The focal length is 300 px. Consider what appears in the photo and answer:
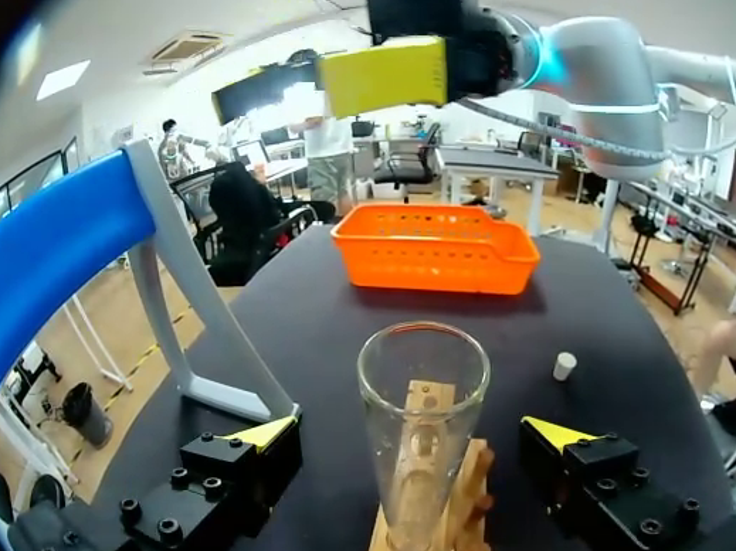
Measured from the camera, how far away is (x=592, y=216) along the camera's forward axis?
3062 mm

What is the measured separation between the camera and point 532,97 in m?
3.869

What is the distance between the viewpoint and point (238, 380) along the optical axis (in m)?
0.320

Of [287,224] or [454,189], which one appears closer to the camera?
[287,224]

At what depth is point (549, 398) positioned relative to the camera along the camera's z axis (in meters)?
0.248

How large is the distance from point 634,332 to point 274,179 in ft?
6.318

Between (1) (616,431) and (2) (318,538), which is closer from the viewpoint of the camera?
(2) (318,538)

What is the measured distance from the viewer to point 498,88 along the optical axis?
123 mm

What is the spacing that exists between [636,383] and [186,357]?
590 millimetres

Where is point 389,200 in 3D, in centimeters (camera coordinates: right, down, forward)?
(23.8, -90.2, 352.9)

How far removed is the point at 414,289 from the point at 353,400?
207 mm

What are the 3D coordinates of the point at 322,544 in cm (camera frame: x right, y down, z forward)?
(-4.3, 19.9, 15.8)

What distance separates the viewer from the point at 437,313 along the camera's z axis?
15.35 inches

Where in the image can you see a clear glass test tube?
(419,424)

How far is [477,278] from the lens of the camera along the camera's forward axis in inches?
15.73

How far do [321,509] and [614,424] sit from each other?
0.293 m

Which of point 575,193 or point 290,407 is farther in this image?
point 575,193

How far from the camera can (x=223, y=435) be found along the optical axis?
0.823 feet
